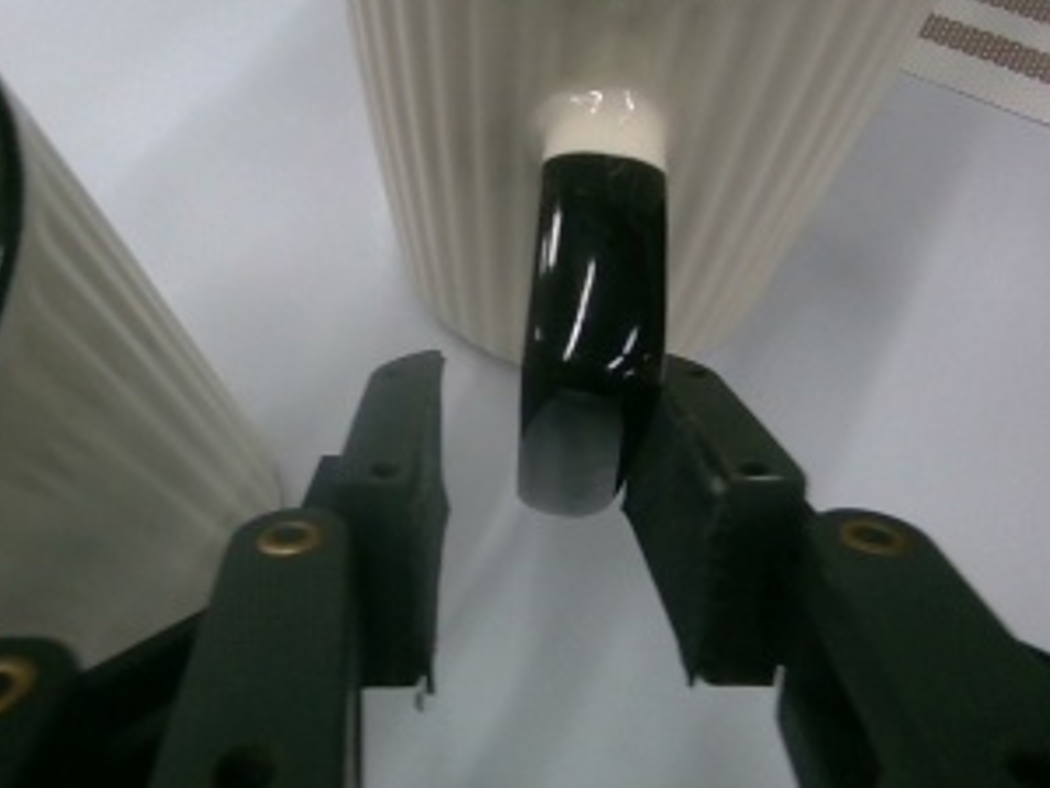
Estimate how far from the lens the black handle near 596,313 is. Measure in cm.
7.3
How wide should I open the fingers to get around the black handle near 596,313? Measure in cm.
1.3
